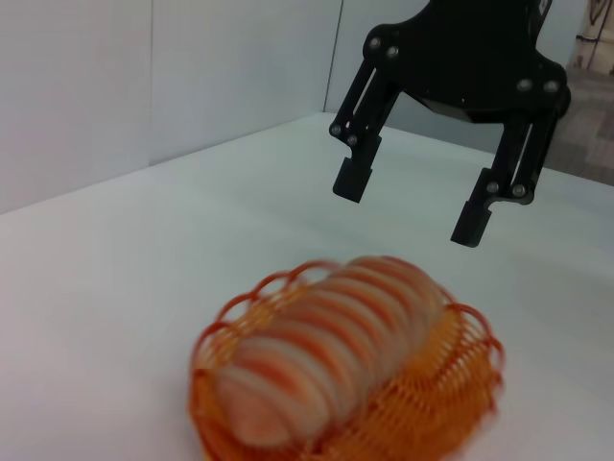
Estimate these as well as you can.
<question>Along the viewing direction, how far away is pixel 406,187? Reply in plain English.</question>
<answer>Along the camera's viewing axis, pixel 406,187 is 0.616 metres out.</answer>
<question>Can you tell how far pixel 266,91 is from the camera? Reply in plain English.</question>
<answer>In camera coordinates, pixel 266,91 has a depth of 0.709 metres.</answer>
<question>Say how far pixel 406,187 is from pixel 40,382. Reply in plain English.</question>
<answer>The actual distance between pixel 406,187 and pixel 40,382 is close to 0.422 metres.</answer>
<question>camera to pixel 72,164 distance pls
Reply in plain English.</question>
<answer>The distance from the camera to pixel 72,164 is 0.484 metres.</answer>
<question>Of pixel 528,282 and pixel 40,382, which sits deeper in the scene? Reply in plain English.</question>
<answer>For pixel 528,282 versus pixel 40,382, the deeper object is pixel 528,282.</answer>
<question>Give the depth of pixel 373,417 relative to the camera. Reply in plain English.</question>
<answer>The depth of pixel 373,417 is 0.284 metres.</answer>
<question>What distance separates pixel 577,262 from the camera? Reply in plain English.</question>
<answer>Seen from the camera, pixel 577,262 lies at a depth of 0.502 metres.</answer>
